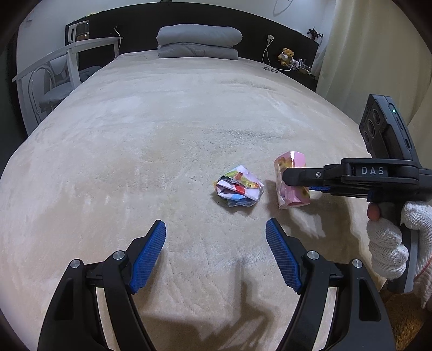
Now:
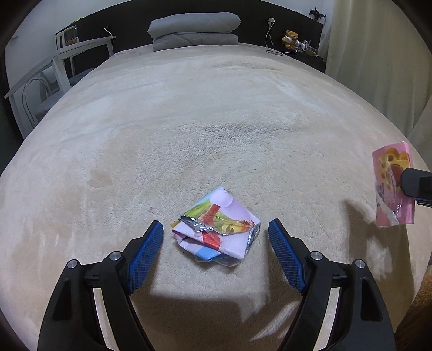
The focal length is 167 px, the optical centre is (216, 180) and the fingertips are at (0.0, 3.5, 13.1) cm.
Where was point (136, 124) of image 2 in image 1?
[175, 122]
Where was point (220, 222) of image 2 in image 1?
[244, 180]
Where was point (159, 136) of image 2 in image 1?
[195, 132]
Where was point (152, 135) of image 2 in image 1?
[190, 131]
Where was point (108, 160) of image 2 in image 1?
[157, 143]
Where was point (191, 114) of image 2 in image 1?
[214, 120]
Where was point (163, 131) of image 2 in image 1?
[198, 130]
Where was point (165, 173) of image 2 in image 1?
[201, 156]
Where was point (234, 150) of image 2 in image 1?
[244, 147]
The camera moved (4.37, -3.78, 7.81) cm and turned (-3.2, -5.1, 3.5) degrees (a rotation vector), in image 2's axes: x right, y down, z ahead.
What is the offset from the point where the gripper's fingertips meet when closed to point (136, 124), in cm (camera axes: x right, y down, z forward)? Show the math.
Match in image 1: (175, 122)
Lens distortion: too large to triangulate
Depth by eye ≈ 17.5 cm
Right of the camera ≈ -9.6 cm
Down from the camera ≈ -6.6 cm
From the fingertips = (right, down, depth) - fingertips = (-9.6, -6.6, 17.5) - (0.0, 3.5, 13.1) = (-9.6, -10.1, 4.4) cm
Would the fingertips close on that exact spot? no
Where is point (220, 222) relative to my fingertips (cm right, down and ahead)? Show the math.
Match in image 1: (244, 180)
Lens distortion: small
Corrected for the turn = (244, 180) rotated by (3.2, 5.1, -3.5) degrees = (259, 168)
Parallax in y = 168 - 222 = -54 px
Pixels from centre = 168 - 180 = -12 px
Depth = (focal length × move down - pixels from centre × move ahead) / parallax = (167 × (-3.78) - (-12) × 7.81) / (-54) = (-631.26 - (-93.72)) / (-54) = -537.54 / (-54) = 10.0 cm
Right of the camera = (x - centre x) × depth / focal length = (220 - 216) × 10.0 / 167 = 0.2 cm
Down from the camera = (y - centre y) × depth / focal length = (222 - 180) × 10.0 / 167 = 2.5 cm
From the fingertips = (right, down, depth) - fingertips = (0.2, 2.5, 10.0) - (0.0, 3.5, 13.1) = (0.2, -1.0, -3.1) cm
Would the fingertips close on that exact spot? maybe
